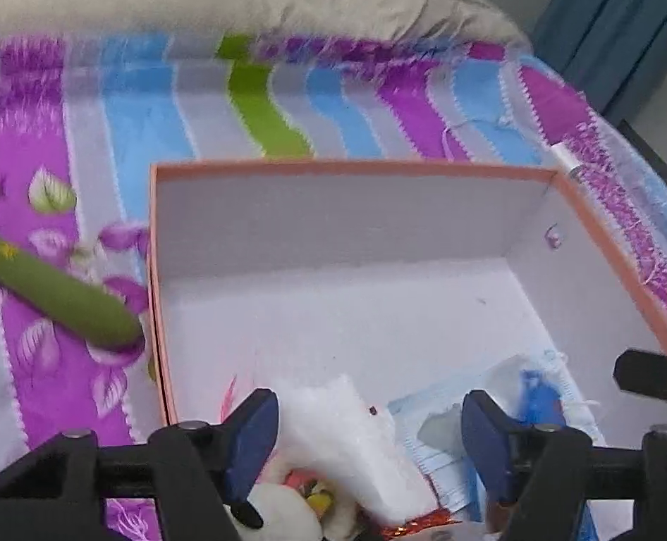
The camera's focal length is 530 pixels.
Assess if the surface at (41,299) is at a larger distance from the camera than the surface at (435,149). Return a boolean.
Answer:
False
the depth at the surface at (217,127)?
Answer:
About 20.4 inches.
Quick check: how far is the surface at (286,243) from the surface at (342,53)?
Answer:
About 13.8 inches.
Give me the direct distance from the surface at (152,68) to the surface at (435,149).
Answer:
About 13.0 inches.
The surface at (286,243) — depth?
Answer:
About 16.0 inches.
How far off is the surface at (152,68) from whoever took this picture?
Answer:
About 20.2 inches.
